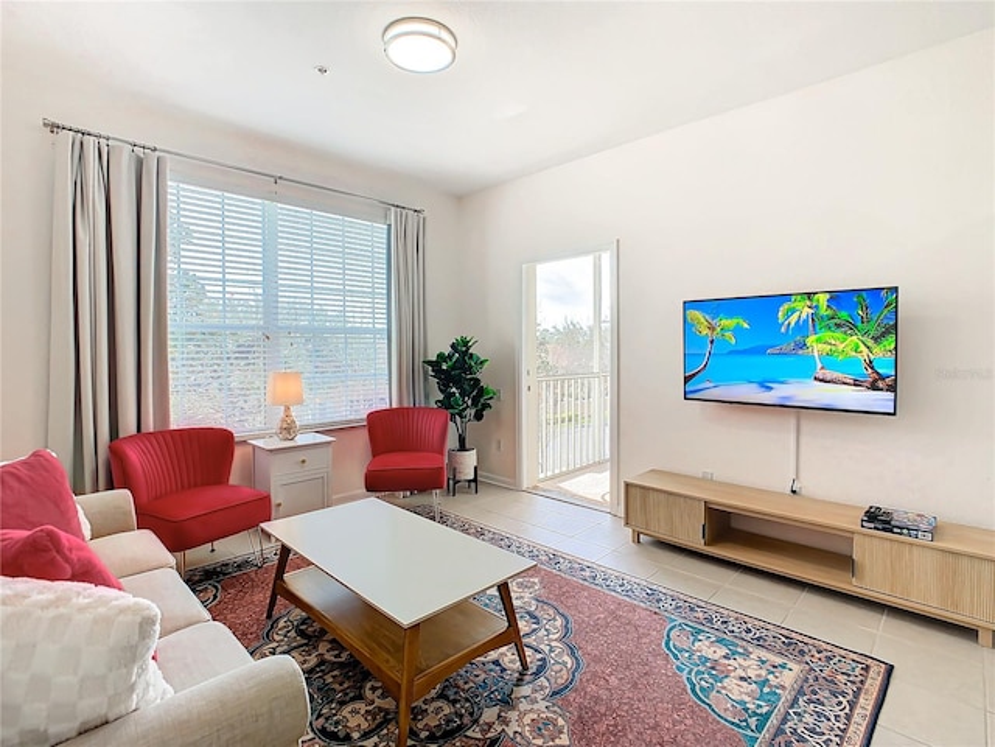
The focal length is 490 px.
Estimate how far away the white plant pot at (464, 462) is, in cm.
439.1
